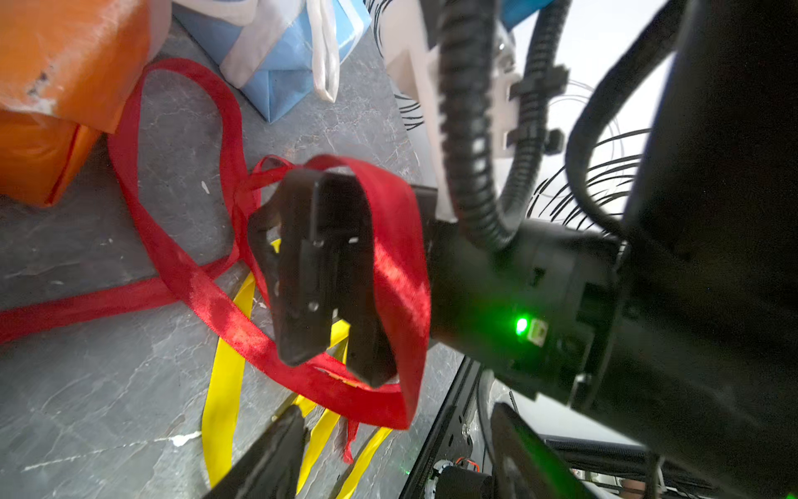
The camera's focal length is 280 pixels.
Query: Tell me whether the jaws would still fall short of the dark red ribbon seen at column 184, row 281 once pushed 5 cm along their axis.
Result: yep
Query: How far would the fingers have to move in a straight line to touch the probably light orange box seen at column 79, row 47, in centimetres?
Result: 16.7 cm
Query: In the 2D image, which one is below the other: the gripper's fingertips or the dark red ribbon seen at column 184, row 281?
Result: the gripper's fingertips
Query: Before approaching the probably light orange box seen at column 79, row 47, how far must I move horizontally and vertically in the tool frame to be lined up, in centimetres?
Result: left: 11.5 cm; up: 10.5 cm
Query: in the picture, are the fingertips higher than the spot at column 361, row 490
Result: yep
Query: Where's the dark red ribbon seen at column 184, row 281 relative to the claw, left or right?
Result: left
